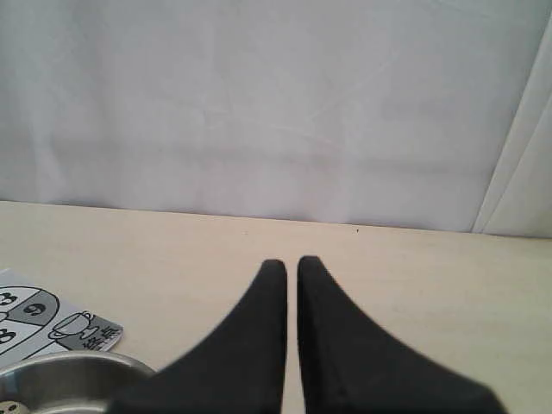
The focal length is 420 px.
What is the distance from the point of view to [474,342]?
468 mm

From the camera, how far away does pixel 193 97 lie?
0.660 metres

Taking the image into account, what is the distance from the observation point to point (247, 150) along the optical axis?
689mm

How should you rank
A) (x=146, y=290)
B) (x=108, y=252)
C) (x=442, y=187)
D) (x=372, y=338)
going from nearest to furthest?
(x=372, y=338) < (x=146, y=290) < (x=108, y=252) < (x=442, y=187)

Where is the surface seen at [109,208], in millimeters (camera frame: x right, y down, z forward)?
(-284, 32, 731)

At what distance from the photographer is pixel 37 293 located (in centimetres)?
49.7

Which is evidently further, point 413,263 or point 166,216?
point 166,216

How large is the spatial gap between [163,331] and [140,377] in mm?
110

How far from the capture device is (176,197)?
0.725 metres

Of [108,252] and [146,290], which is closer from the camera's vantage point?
[146,290]

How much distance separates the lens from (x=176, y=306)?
492mm

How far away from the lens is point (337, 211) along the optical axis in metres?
0.726

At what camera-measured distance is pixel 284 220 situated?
0.730 m

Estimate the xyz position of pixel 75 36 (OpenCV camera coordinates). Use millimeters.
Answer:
(-293, -225, 630)

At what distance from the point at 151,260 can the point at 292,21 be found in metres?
0.391

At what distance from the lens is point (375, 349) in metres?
0.069

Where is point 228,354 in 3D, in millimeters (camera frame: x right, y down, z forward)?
(-8, 27, 69)

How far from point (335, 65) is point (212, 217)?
0.317 meters

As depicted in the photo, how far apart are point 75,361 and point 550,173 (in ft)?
2.339

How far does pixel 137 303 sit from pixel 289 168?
1.054ft

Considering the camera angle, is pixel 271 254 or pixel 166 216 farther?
pixel 166 216

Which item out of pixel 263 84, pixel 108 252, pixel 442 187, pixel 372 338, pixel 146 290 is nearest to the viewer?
pixel 372 338

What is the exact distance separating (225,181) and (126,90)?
20.9 cm
